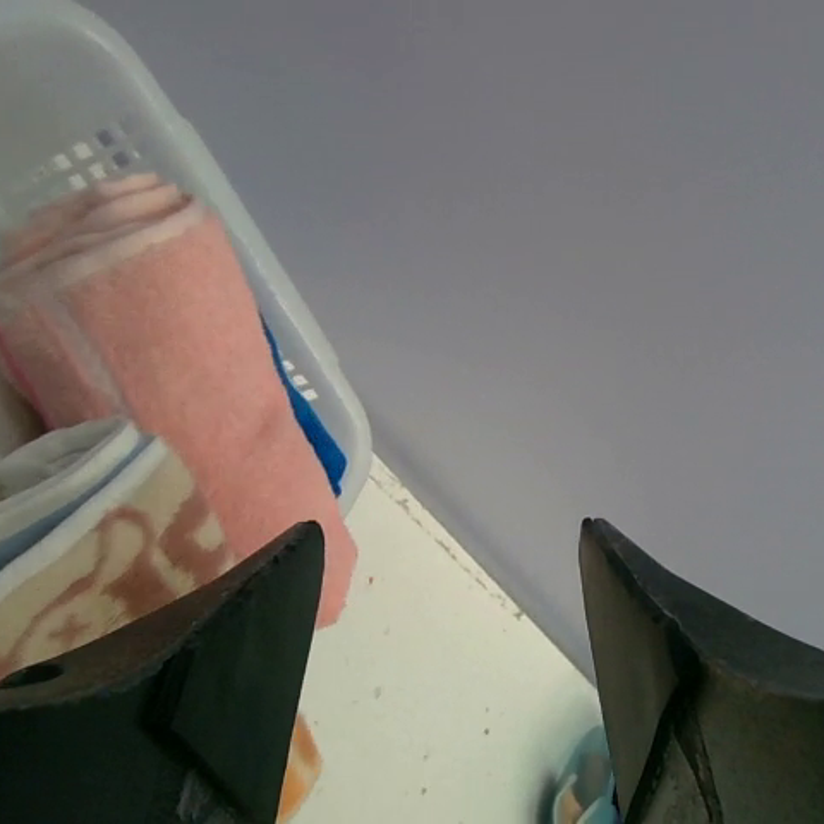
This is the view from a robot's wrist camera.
<question>Along the gripper's forward direction, how far do the fingertips have left to the towel located at x=122, y=313 in centimeters?</question>
<answer>8 centimeters</answer>
<question>How far do I need to slide sideways to line up with the towel located at x=122, y=313 in centimeters?</question>
<answer>Left by 11 centimeters</answer>
